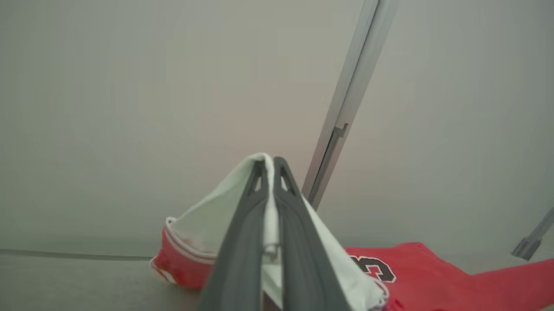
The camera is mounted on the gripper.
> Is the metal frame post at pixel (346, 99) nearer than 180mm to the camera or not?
No
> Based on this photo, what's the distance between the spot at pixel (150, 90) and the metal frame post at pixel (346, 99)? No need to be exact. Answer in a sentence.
I get 377mm.
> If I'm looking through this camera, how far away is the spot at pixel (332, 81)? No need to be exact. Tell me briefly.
Depth: 422mm.
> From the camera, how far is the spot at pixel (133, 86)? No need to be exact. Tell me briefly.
Roughly 365mm from the viewpoint.
